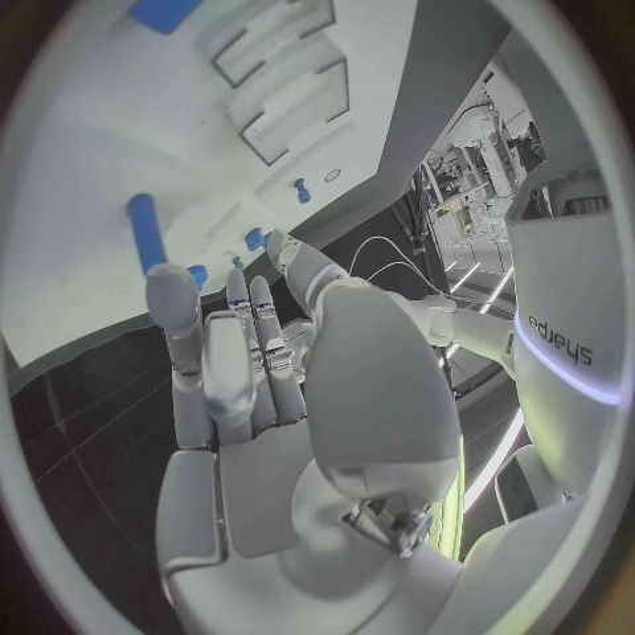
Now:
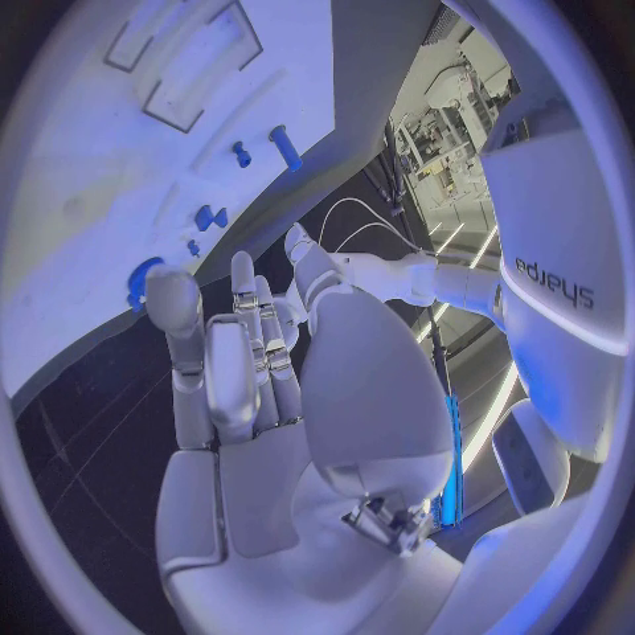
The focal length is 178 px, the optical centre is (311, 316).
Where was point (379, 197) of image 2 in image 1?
[402, 236]
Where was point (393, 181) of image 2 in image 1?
[417, 221]
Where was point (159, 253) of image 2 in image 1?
[204, 262]
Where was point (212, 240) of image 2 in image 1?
[252, 258]
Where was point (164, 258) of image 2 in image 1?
[207, 268]
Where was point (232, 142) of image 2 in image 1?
[295, 178]
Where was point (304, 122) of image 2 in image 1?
[355, 168]
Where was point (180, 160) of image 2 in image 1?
[249, 185]
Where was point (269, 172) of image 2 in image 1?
[314, 206]
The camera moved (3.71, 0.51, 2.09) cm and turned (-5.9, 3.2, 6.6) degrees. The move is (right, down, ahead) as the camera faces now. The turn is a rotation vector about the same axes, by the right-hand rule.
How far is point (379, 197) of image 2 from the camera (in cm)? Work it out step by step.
In image 1: (402, 236)
Lens distortion: too large to triangulate
Depth by eye ≈ 62.9 cm
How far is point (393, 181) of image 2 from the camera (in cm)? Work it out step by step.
In image 1: (417, 221)
Lens distortion: too large to triangulate
Depth by eye ≈ 58.8 cm
